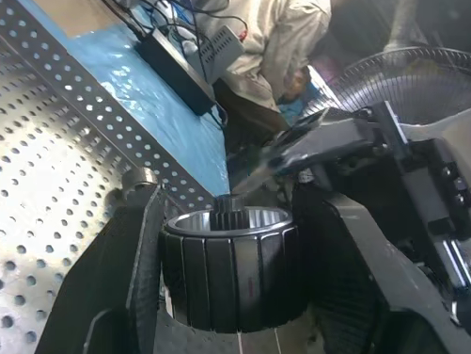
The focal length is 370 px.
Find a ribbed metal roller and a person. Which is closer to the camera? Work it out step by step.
Ribbed metal roller: pixel (228, 265), depth ≈ 8.3 cm
Person: pixel (281, 21), depth ≈ 130.1 cm
Comparison: 8.3 < 130.1
Closer to the camera: ribbed metal roller
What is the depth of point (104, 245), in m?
0.08
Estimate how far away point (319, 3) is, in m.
1.31
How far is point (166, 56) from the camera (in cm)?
73.5
